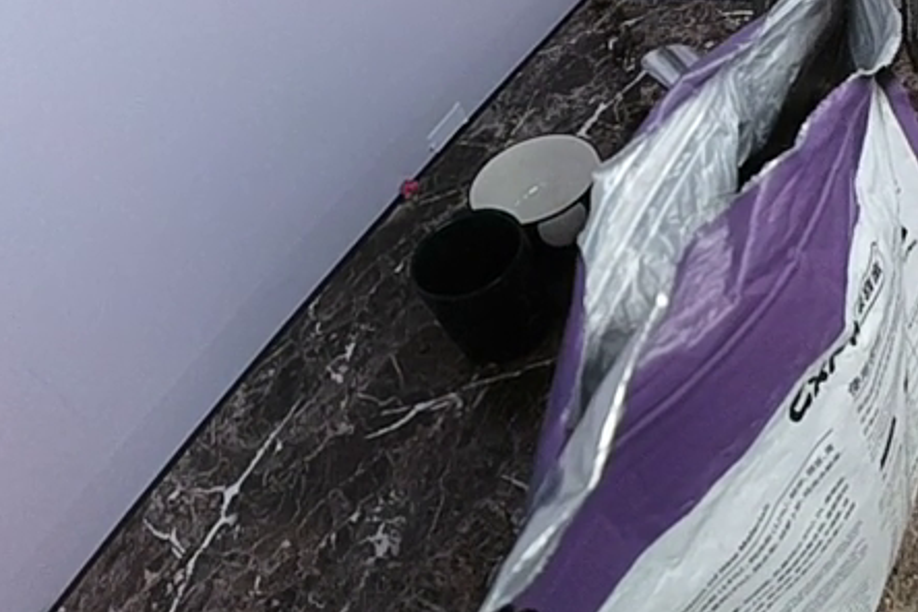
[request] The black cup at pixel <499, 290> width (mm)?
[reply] roughly 76 mm
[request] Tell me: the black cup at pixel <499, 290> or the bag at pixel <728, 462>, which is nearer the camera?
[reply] the bag
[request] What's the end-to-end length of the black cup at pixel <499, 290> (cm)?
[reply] roughly 11.4 cm
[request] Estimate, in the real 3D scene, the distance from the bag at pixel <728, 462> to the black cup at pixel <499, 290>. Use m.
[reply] roughly 0.350 m
